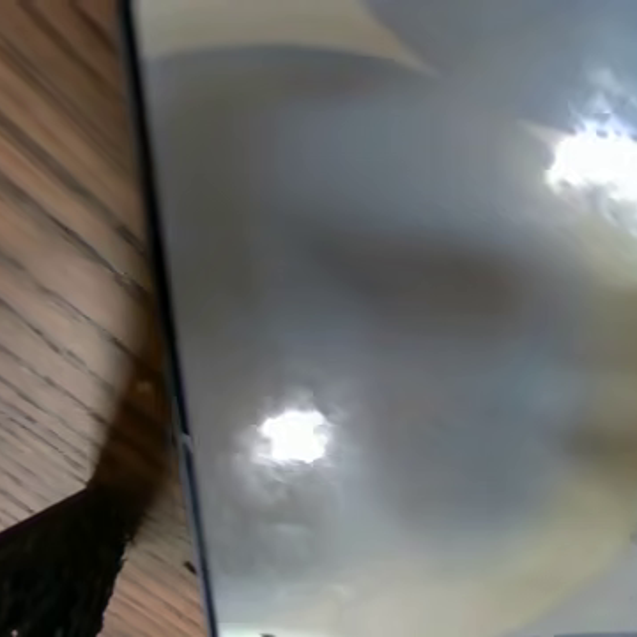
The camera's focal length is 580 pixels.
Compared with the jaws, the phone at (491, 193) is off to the right.
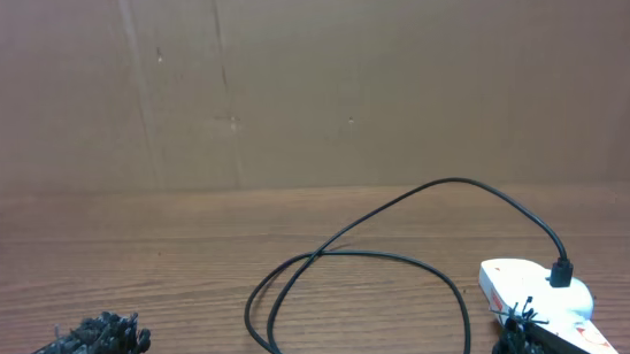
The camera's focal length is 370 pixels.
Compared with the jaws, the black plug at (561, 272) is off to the right.
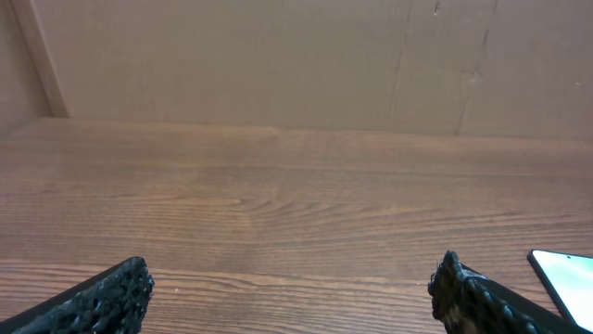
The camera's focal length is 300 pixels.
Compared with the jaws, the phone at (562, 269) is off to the right.
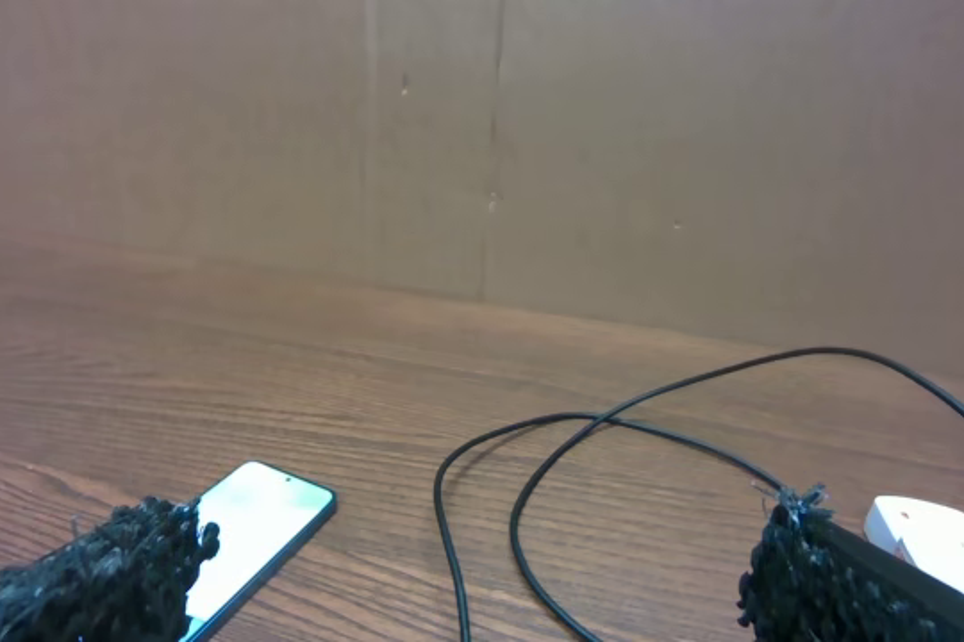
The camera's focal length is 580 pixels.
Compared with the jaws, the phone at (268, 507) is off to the left.
